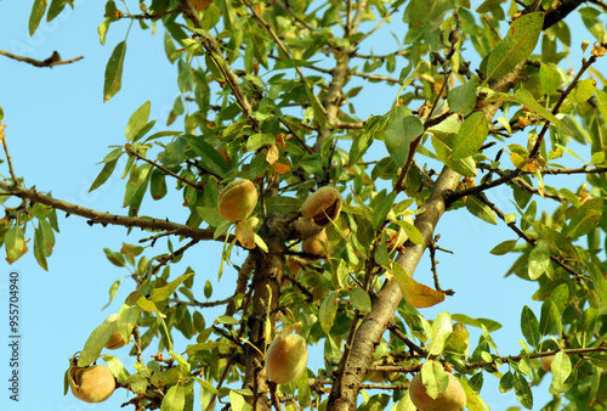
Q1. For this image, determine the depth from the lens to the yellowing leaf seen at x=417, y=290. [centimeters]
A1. Approx. 74.2 centimetres.

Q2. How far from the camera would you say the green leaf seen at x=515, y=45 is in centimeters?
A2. Approx. 70.1 centimetres.

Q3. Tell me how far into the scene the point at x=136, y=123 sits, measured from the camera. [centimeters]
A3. Approx. 91.2 centimetres.

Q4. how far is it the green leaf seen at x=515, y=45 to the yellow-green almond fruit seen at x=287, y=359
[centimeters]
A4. Approx. 30.2 centimetres.

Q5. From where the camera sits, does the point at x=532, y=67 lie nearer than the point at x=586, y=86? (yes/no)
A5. No.

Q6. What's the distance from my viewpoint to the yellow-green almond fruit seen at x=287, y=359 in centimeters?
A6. Approx. 76.7 centimetres.

